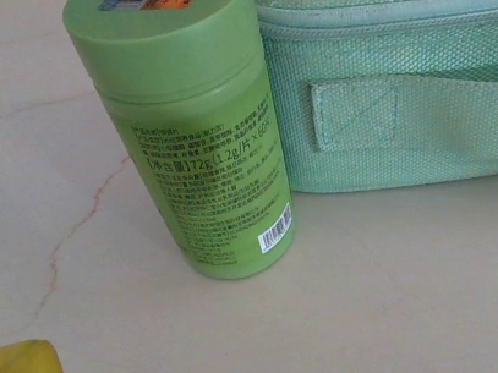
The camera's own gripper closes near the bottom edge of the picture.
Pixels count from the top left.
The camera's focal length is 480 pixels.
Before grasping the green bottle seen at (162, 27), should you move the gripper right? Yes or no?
no

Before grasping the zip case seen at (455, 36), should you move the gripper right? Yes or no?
yes

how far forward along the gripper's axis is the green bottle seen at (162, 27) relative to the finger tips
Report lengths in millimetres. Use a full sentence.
The green bottle seen at (162, 27) lies ahead of the gripper tips, along the gripper axis, by 49 mm.

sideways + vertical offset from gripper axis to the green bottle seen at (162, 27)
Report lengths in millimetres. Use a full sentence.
In the tool frame, pointing the fingers straight at the green bottle seen at (162, 27) calls for a shift of 33 mm left and 56 mm up.

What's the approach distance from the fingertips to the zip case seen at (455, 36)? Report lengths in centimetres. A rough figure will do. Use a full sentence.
The forward distance from the fingertips along the approach axis to the zip case seen at (455, 36) is 8 cm.

